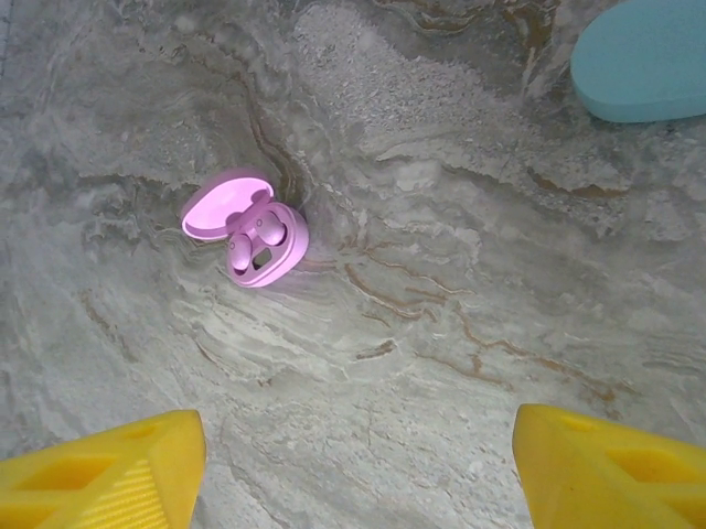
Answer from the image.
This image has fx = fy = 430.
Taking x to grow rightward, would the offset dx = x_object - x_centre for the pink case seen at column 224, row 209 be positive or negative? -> negative
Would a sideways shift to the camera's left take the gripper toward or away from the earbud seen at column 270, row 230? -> toward
